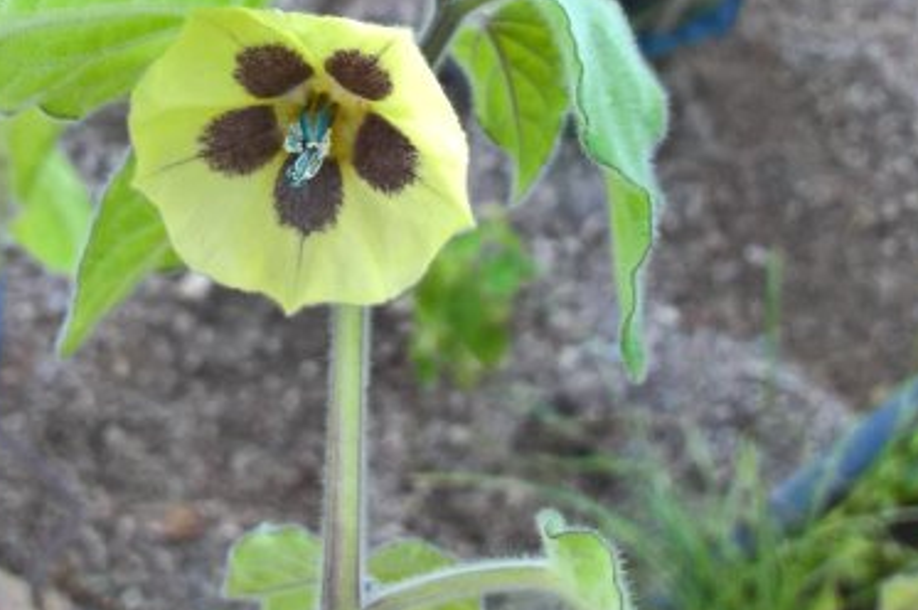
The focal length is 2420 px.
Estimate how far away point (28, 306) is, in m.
1.366
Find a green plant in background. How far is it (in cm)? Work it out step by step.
Location: (468, 306)
Edges: (431, 384), (505, 220)
Apparent size = √((505 - 431)² + (384 - 220)²) = 180 px
Physical size ≈ 9.8 cm
Depth = focal length · physical size / apparent size = 2420 · 9.8 / 180 = 131.8 cm
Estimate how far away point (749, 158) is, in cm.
149.2
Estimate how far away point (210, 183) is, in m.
0.746
